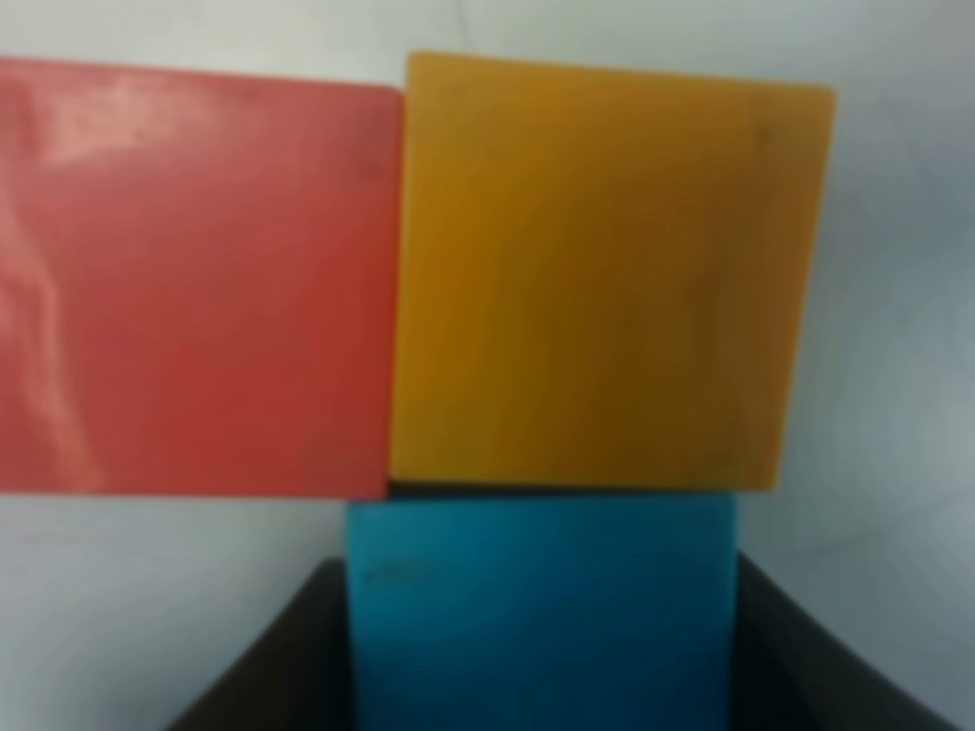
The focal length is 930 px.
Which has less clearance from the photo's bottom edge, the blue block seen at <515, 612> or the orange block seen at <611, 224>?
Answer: The blue block
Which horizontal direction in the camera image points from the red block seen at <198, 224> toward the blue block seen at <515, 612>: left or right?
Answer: Right
